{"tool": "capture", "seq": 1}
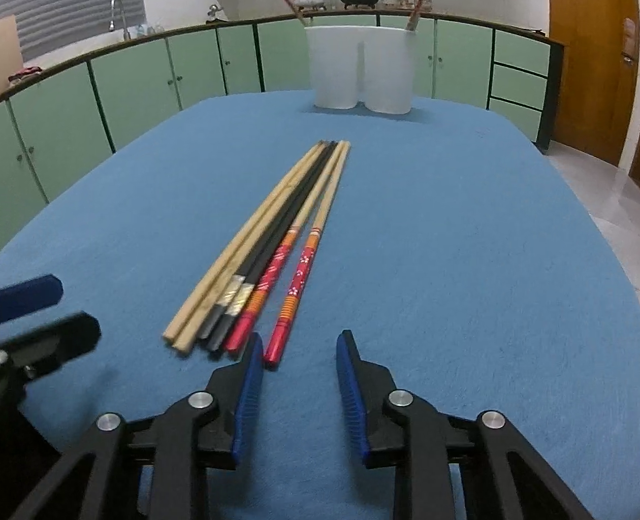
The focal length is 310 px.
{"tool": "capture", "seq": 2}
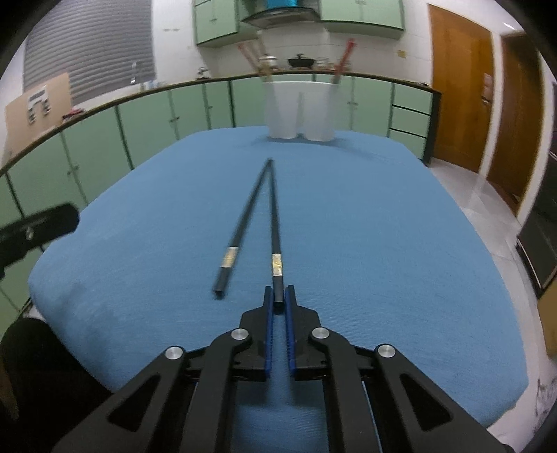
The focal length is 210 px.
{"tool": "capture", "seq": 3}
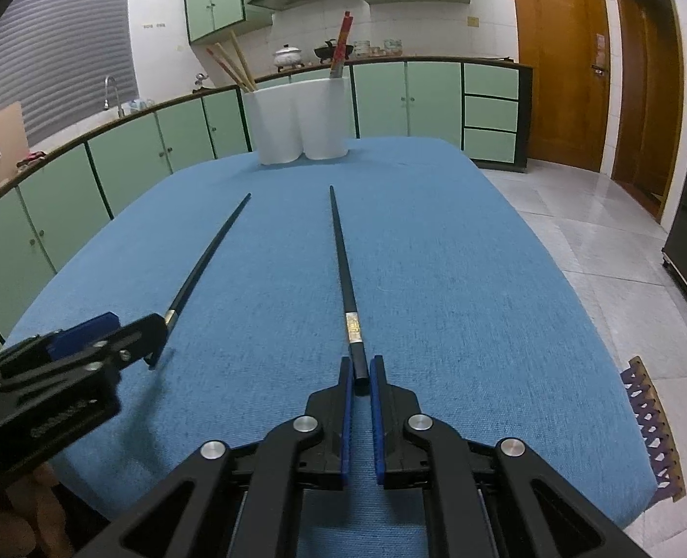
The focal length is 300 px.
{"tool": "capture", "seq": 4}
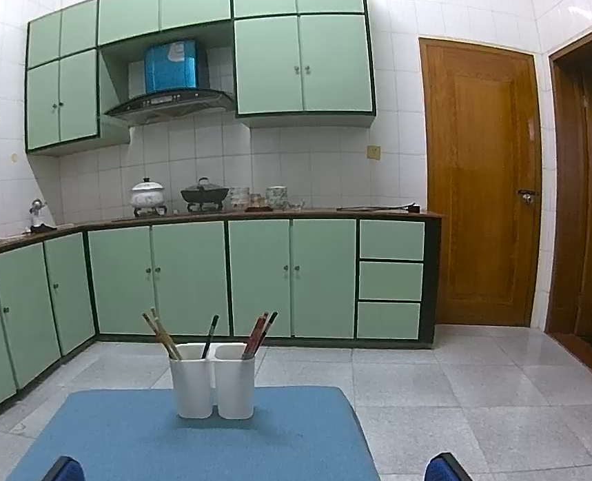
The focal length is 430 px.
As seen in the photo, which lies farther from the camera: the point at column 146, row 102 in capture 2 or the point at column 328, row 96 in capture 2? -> point at column 146, row 102 in capture 2
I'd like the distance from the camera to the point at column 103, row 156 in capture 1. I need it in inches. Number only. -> 47.2
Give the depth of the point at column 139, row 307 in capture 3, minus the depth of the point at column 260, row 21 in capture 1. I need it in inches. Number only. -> -63.5
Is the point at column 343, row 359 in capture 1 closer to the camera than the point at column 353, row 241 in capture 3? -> yep
